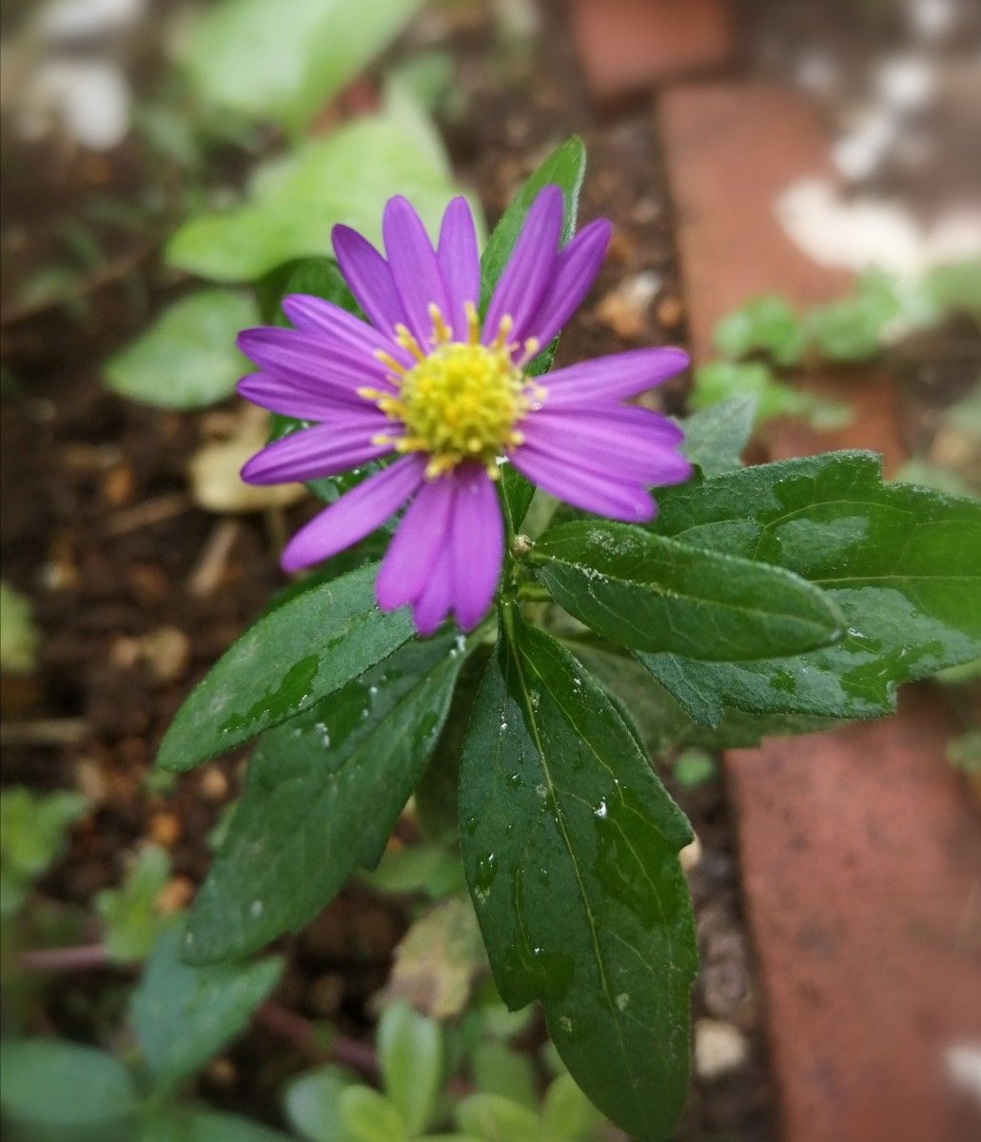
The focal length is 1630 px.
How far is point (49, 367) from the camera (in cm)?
23.1
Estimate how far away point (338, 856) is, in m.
0.154
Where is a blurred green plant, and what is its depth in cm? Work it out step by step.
Position in the image: (321, 195)
Edge pixels: (177, 266), (438, 136)
Span in the image = √((438 − 177)² + (266 − 136)²) = 292 px
Real span ≈ 3.7 cm
Depth = focal length × real span / span in the image = 1630 × 3.7 / 292 = 20.7 cm
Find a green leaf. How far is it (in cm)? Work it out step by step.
Position in the image: (495, 265)
Edge pixels: (508, 532), (574, 135)
Span in the image = √((574 − 508)² + (532 − 135)²) = 402 px
Real span ≈ 3.6 cm
Depth = focal length × real span / span in the image = 1630 × 3.6 / 402 = 14.6 cm
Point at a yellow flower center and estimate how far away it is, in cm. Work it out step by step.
Position in the image: (458, 396)
Edge pixels: (376, 438), (538, 348)
Span in the image = √((538 − 376)² + (438 − 348)²) = 185 px
Real span ≈ 1.6 cm
Depth = focal length × real span / span in the image = 1630 × 1.6 / 185 = 14.1 cm
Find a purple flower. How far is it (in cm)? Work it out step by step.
Position in the image: (455, 402)
Edge pixels: (243, 470), (680, 350)
Span in the image = √((680 − 243)² + (470 − 350)²) = 453 px
Real span ≈ 3.8 cm
Depth = focal length × real span / span in the image = 1630 × 3.8 / 453 = 13.7 cm
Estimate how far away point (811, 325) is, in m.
0.209
